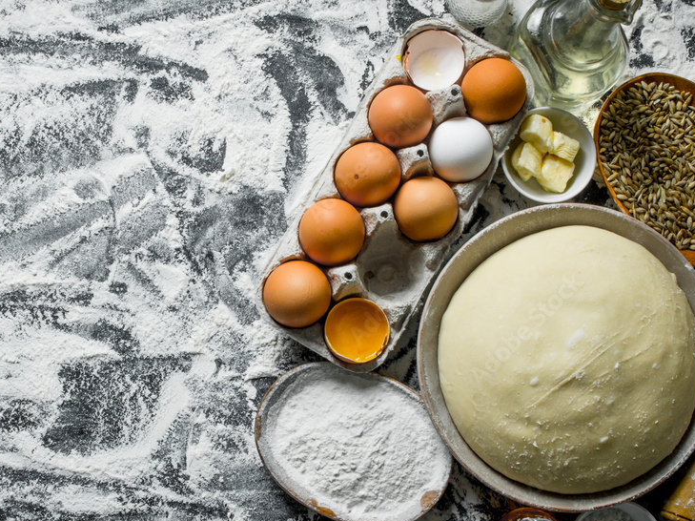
distance from the wooden bowl of grain at pixel (679, 187) to the ceramic bowl with dough at pixel (526, 229) is roughly 0.131m
Of the dough ball and the wooden bowl of grain at pixel (679, 187), the one in front from the camera's view is the dough ball.
In camera coordinates, the egg carton has a depth of 0.487m.
The picture puts the small white bowl of butter at pixel (550, 157) at a depth of 0.481m.
The segment joining the small white bowl of butter at pixel (550, 157) and pixel (606, 442) has a length of 0.207m.
Relative to the camera, the ceramic bowl with dough at pixel (526, 229) sits at a depth of 0.456m.
In camera coordinates, pixel (562, 447) has a depth of 0.416m.
